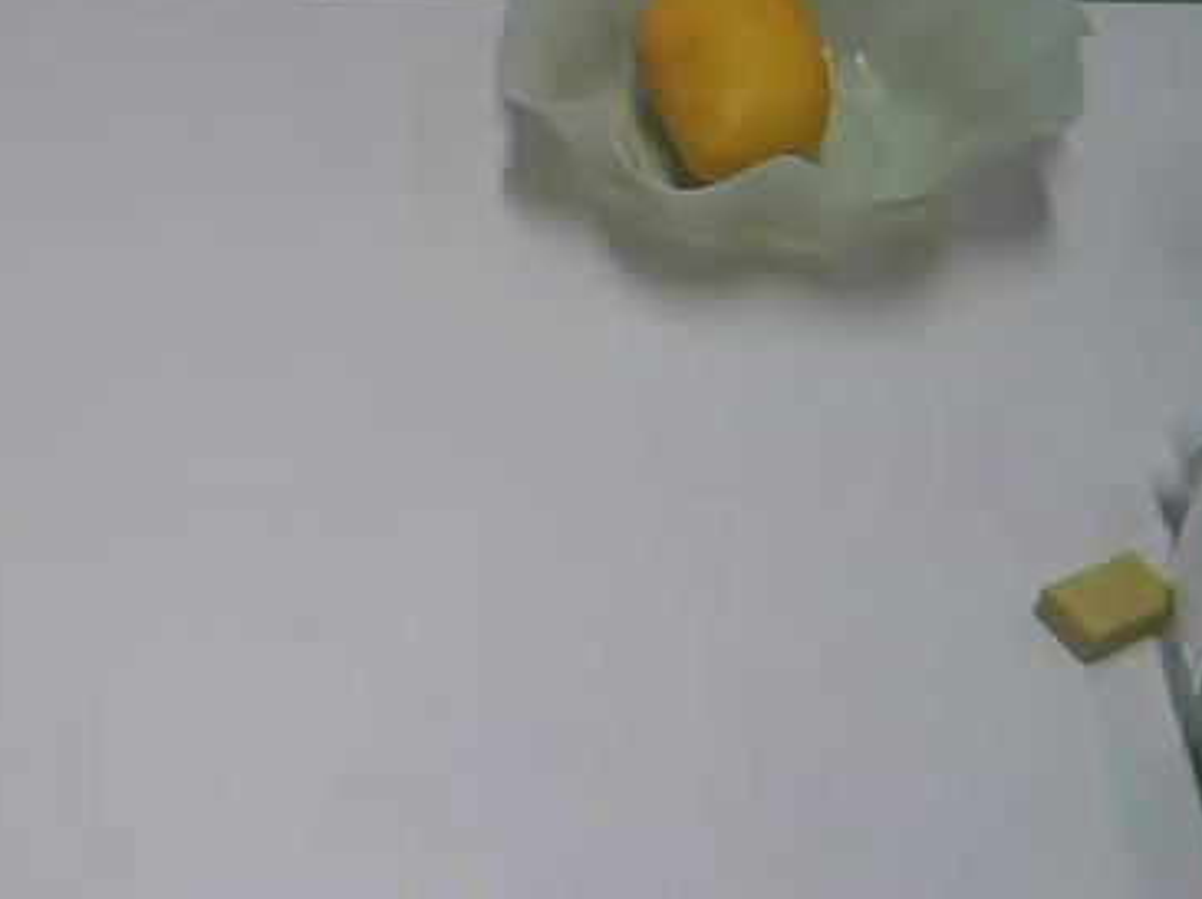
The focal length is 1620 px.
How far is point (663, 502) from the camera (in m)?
0.485
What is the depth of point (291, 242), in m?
0.568
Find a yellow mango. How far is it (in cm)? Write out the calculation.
Position in the image: (722, 41)
Opposite edges: (647, 85), (818, 36)
Size in pixels = sqrt((818 - 647)**2 + (85 - 36)**2) = 178 px
True size ~ 6.1 cm
Distance from the camera = focal length * true size / size in pixels = 1620 * 6.1 / 178 = 55.5 cm
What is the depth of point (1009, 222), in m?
0.577
